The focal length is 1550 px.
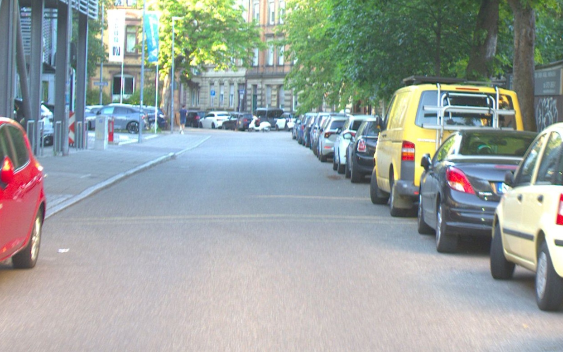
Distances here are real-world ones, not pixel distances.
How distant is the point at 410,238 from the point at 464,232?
1761 millimetres

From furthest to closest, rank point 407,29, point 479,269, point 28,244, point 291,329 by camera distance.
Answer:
1. point 407,29
2. point 479,269
3. point 28,244
4. point 291,329

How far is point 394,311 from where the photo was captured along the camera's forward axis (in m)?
11.9

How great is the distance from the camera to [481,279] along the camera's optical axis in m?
14.5

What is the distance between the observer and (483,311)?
12165 mm

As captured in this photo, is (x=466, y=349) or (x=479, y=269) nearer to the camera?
(x=466, y=349)

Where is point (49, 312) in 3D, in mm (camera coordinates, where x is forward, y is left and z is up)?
(11346, 1690, -986)

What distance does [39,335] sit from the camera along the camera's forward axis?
406 inches

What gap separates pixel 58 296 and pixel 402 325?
297 cm

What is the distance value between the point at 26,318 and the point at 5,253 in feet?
4.95

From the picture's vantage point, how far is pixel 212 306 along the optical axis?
38.7 feet

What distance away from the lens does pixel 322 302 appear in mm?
12211

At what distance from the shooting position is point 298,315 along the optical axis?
37.0 feet

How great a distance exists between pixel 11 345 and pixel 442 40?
39.8m

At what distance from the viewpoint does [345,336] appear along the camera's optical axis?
10378 millimetres

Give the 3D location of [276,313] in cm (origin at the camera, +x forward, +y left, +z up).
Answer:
(1149, 4, -101)

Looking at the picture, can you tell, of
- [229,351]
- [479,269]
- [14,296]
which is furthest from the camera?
[479,269]

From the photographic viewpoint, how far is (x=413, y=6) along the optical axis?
49.6m

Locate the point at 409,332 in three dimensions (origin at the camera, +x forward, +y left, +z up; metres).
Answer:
(10.65, -0.88, -1.07)

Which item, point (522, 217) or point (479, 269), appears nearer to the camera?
point (522, 217)

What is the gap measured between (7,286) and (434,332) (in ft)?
13.3

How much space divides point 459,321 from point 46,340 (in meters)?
3.15
